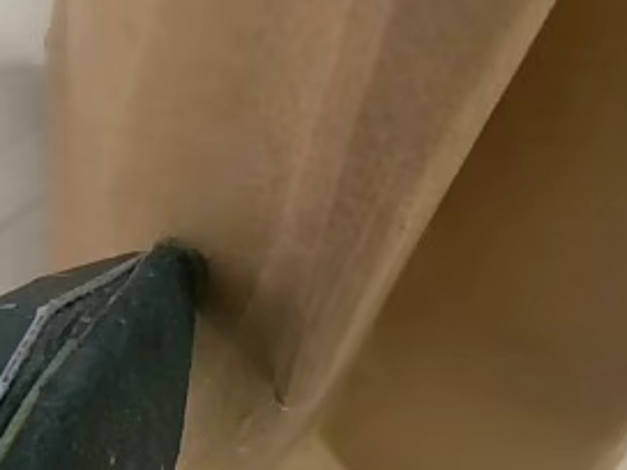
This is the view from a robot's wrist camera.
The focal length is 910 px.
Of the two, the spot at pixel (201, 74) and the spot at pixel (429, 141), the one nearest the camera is the spot at pixel (429, 141).
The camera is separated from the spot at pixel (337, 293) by 8.8 cm.
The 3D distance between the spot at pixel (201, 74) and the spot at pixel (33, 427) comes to 4.5 cm.
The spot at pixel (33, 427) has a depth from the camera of 6.5 cm.
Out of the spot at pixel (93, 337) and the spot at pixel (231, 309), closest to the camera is the spot at pixel (93, 337).
